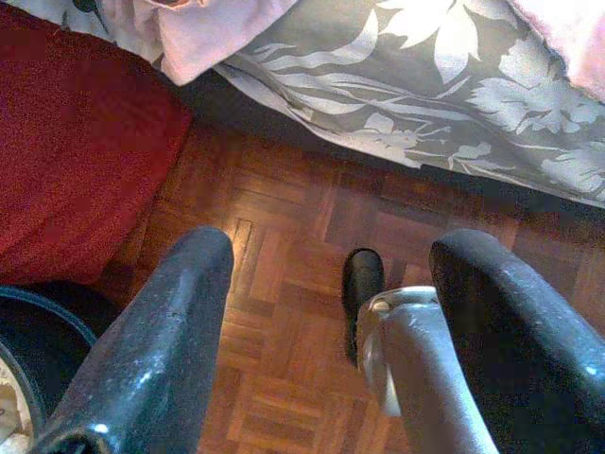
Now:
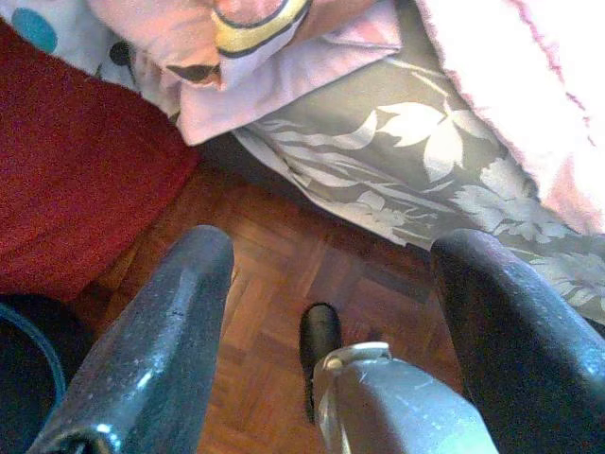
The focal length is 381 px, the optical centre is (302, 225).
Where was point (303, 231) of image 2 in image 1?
[311, 174]
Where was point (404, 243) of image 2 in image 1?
[419, 165]
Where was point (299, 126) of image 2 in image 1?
[292, 47]
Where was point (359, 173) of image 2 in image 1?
[364, 92]
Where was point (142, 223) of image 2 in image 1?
[147, 193]
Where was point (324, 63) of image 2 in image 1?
out of view
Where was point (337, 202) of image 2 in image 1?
[342, 133]
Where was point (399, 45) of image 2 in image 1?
out of view
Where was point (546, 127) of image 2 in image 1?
out of view
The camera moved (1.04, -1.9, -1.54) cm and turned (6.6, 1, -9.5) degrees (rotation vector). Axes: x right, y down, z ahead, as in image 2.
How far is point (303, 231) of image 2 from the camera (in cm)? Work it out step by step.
Same point in image 1: (311, 174)
Lens distortion: small
With the camera's turn undone = (311, 174) rotated by (-6.6, -1, 9.5) degrees = (309, 220)
Parallax in y = 220 - 231 = -11 px
Pixels from centre = 220 - 225 = -5 px
Depth = (focal length * move down - pixels from centre * move ahead) / parallax = (381 * (-1.9) - (-5) * (-1.54)) / (-11) = (-723.9 - 7.7) / (-11) = -731.6 / (-11) = 66.5 cm
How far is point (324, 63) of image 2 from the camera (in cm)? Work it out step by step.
Same point in image 1: out of view, so can't triangulate
Depth ≈ 25.6 cm
